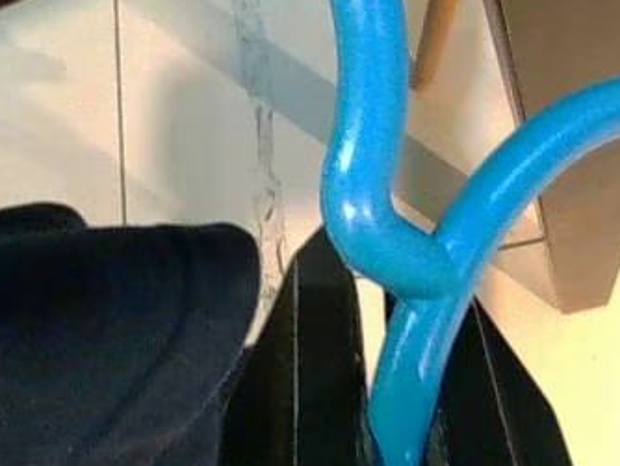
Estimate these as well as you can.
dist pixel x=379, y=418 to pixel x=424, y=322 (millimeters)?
roughly 11 millimetres

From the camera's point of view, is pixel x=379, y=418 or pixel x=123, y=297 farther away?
pixel x=123, y=297

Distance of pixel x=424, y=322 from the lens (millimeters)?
roughly 72 millimetres

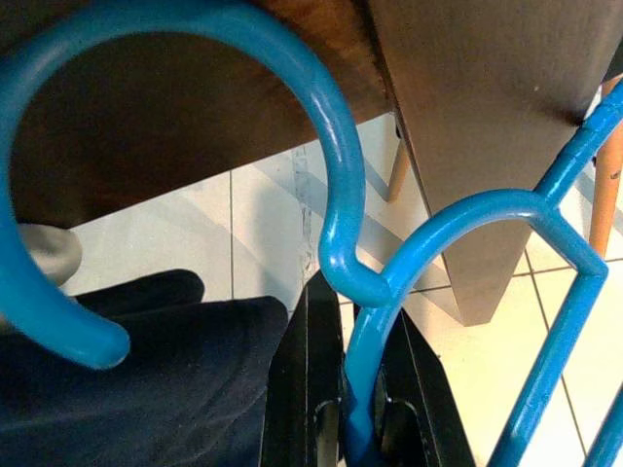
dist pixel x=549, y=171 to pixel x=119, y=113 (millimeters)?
roughly 102 millimetres

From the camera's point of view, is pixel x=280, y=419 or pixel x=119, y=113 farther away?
pixel x=119, y=113

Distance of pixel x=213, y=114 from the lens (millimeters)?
roughly 96 millimetres

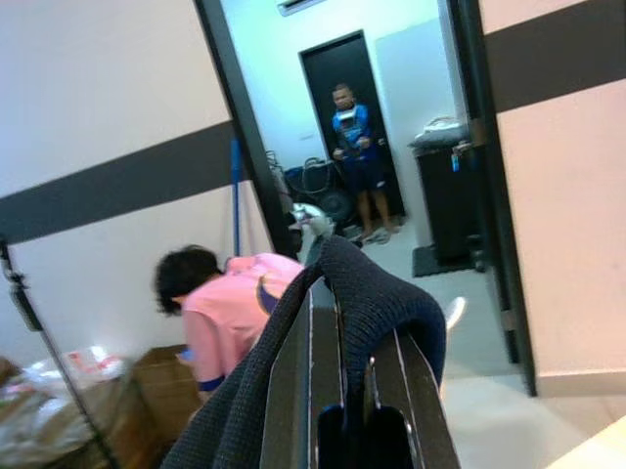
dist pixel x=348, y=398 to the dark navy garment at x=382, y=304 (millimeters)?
roughly 19 millimetres

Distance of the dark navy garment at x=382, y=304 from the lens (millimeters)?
roughly 79 millimetres

